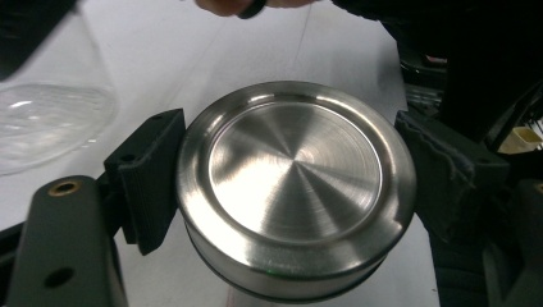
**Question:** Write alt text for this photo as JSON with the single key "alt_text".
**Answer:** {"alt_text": "A round, shiny metal object between two dark gripper fingers above a pale surface, with part of a hand at the top."}

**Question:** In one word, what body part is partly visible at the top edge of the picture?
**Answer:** Hand

**Question:** Between the point at (51, 125) and the round brushed-metal lid at (291, 186), what's the distance, in cm?
**Answer:** Roughly 21.8 centimetres.

**Question:** Along the viewing direction, how far away is the point at (51, 125), in cm?
**Answer:** Roughly 21.0 centimetres.

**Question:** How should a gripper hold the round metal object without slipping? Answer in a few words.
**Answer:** Grip firmly on opposite sides

